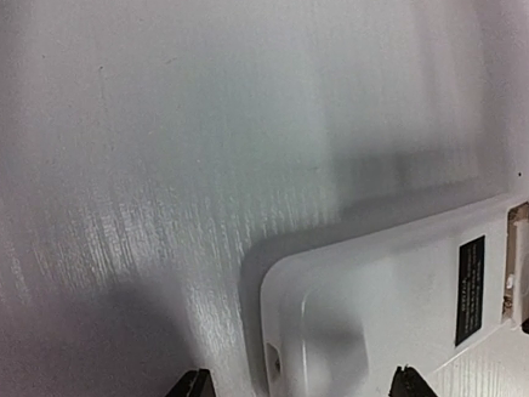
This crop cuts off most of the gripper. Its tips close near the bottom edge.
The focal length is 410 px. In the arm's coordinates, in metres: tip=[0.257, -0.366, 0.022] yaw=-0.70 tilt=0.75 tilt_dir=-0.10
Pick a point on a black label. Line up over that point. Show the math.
Black label: pixel (472, 251)
Going straight down, the gripper lands at: (299, 392)
Offset right in the image ~ 0.068 m
Offset up in the image ~ 0.027 m
Image right, in the arm's axes = (cos(yaw), sin(yaw)) = (cos(-0.70), sin(-0.70)) = (0.765, -0.644)
Image up, in the arm's axes = (-sin(yaw), cos(yaw)) = (0.644, 0.765)
Move = offset right * image right + offset up * image up = 0.068 * (0.765, -0.644) + 0.027 * (0.644, 0.765) = (0.069, -0.023) m
Target = tip + move = (0.257, -0.366) + (0.069, -0.023) = (0.326, -0.389) m
Length of the move = sqrt(0.069**2 + (-0.023)**2) = 0.073 m
Lined up before moving (within 0.02 m)? 0.073 >= 0.02, so no
